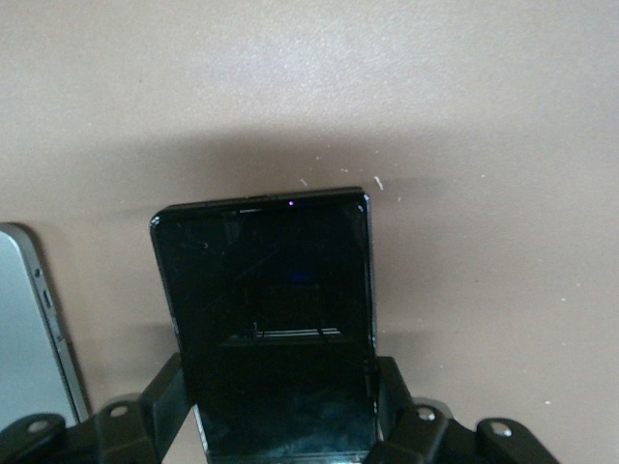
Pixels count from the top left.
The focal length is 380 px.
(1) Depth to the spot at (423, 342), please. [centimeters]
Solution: Approx. 16.8 centimeters
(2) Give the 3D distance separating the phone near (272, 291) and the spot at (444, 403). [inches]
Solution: Approx. 4.3 inches
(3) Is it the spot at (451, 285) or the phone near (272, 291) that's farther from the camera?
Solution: The spot at (451, 285)
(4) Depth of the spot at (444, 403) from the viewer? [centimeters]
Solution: Approx. 17.5 centimeters
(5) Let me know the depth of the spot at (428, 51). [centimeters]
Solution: Approx. 13.4 centimeters
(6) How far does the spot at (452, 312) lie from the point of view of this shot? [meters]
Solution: Approx. 0.163 meters
